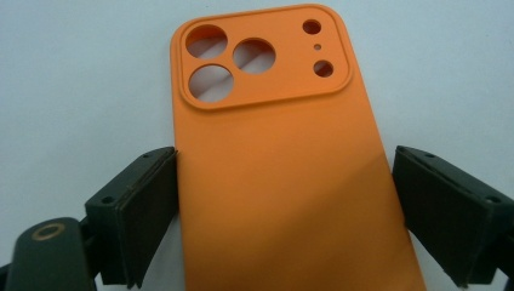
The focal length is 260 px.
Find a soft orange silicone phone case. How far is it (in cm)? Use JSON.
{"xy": [291, 216], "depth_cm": 8.1}
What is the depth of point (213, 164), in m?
0.086
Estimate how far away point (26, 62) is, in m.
0.119
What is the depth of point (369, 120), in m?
0.089
